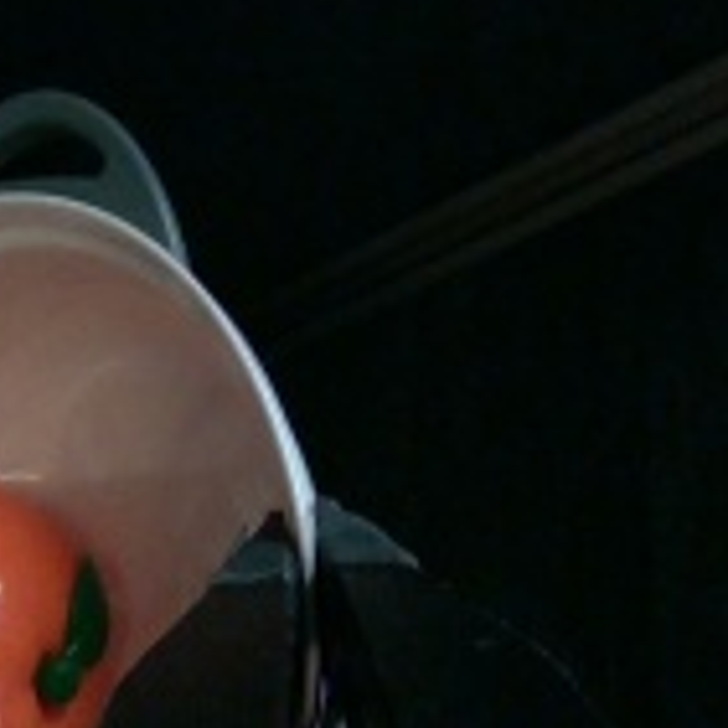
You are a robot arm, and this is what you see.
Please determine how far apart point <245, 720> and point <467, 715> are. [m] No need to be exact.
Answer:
0.02 metres
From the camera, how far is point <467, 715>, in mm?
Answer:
81 millimetres
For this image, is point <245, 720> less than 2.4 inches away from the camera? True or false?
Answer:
False
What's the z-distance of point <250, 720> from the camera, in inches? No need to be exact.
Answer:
3 inches
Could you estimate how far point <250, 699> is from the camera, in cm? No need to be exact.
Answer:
8 centimetres
